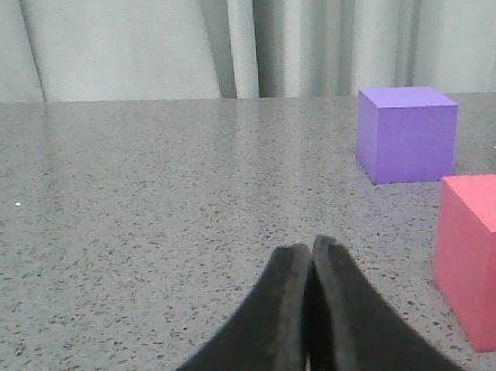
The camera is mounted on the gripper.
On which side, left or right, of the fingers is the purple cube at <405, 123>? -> Right
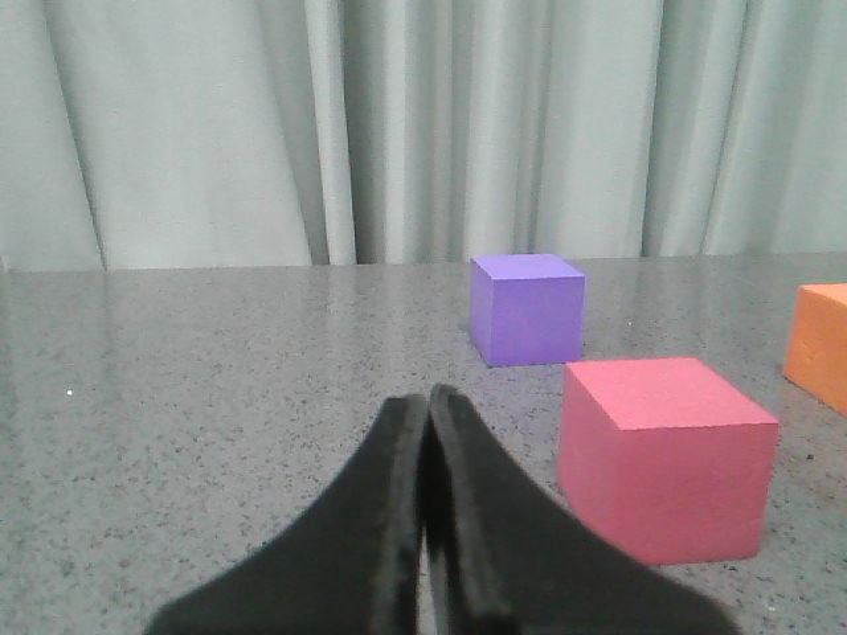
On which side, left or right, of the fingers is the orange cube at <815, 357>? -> Right
